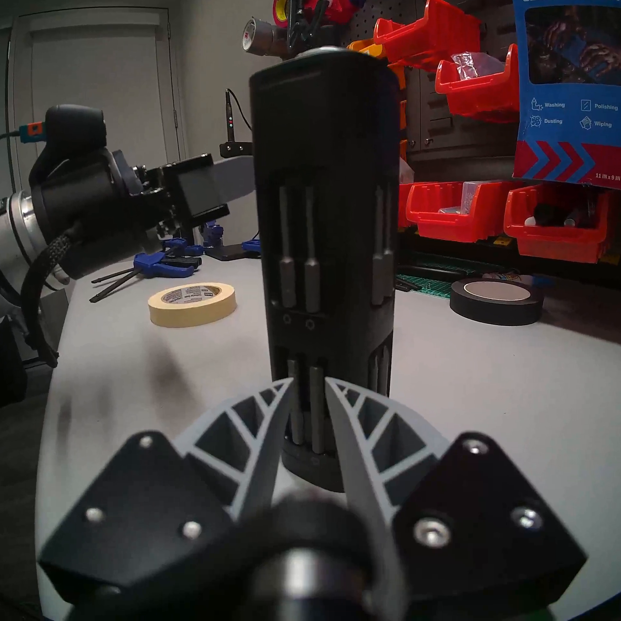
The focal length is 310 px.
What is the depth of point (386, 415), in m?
0.090
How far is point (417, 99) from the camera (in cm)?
56.8
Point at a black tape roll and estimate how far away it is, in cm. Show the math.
Location: (503, 302)
Edges: (450, 296), (542, 307)
Apparent size = sqrt((542 - 450)^2 + (307 - 296)^2) = 93 px
Actual size: about 10.5 cm
Distance from the camera = focal length * actual size / apparent size = 310 * 10.5 / 93 = 35.0 cm
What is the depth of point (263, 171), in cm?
12.3
